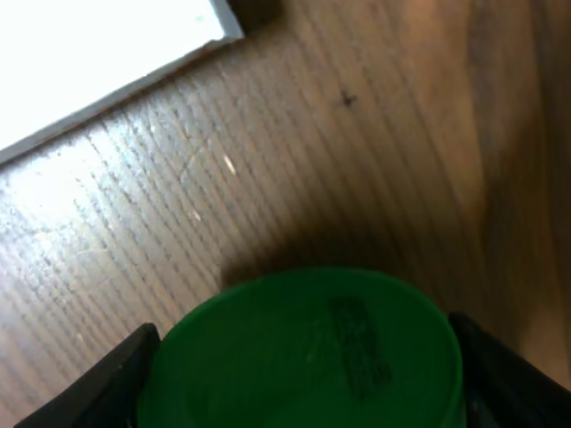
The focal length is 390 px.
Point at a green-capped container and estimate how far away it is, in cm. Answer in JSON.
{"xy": [318, 348], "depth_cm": 8.2}
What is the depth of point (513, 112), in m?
0.103
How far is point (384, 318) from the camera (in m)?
0.086
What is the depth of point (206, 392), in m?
0.076
